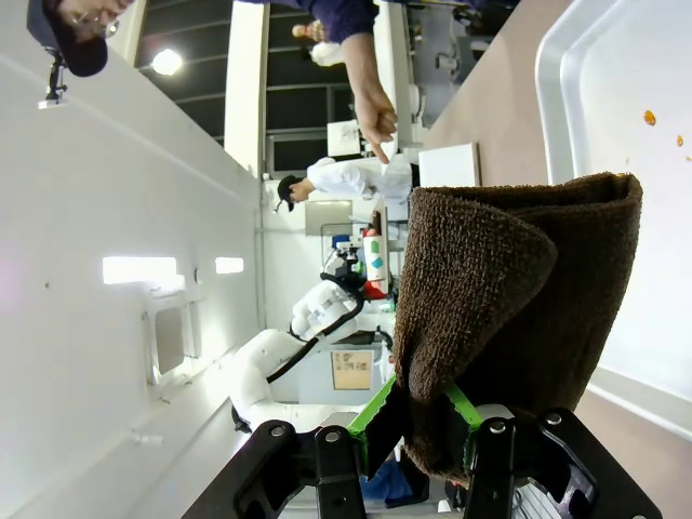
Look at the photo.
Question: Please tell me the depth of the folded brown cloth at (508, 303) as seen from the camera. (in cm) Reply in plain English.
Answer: The z-distance from the camera to the folded brown cloth at (508, 303) is 9.6 centimeters.

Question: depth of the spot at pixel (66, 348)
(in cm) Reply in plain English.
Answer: Along the camera's viewing axis, the spot at pixel (66, 348) is 167.7 centimeters out.

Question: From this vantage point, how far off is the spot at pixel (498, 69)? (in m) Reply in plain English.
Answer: The range from the camera to the spot at pixel (498, 69) is 0.512 meters.

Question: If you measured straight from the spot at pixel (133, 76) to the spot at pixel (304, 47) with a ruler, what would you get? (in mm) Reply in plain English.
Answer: Taking depth into account, the spot at pixel (133, 76) and the spot at pixel (304, 47) are 3343 millimeters apart.

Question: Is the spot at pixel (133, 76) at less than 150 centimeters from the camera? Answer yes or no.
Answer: no

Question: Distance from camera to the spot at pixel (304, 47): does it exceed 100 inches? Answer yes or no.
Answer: yes

